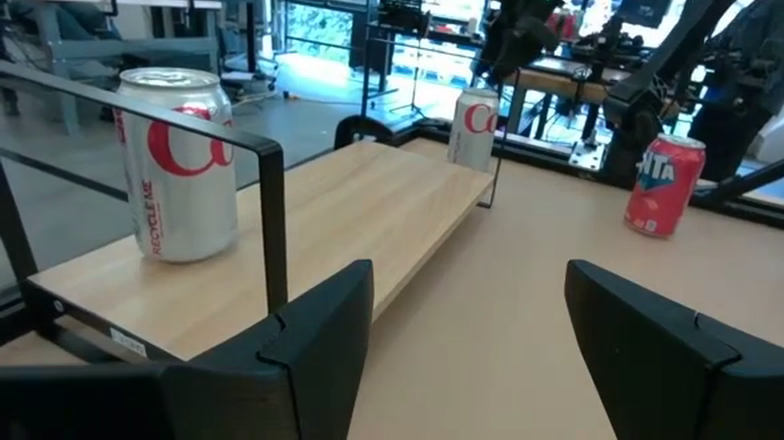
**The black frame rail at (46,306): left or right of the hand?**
Left, judging by the image.

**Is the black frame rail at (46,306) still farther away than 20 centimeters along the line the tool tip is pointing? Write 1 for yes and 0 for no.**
0

